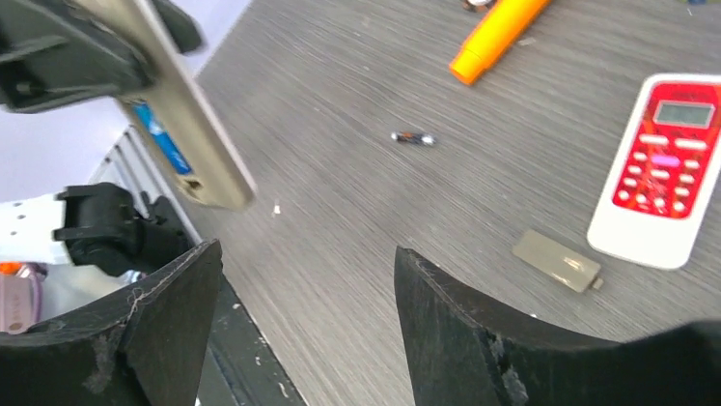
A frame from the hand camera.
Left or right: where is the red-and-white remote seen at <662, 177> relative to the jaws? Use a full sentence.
Compared with the jaws, the red-and-white remote seen at <662, 177> is off to the right.
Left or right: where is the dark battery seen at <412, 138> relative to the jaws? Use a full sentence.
Compared with the jaws, the dark battery seen at <412, 138> is off to the right.
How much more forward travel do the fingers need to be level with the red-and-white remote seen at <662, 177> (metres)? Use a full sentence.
The approach-axis offset between the TCP and the red-and-white remote seen at <662, 177> is 0.106m.
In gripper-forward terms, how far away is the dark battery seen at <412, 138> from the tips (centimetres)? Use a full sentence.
Depth-wise, along the approach, the dark battery seen at <412, 138> lies in front of the fingers by 22.3cm.
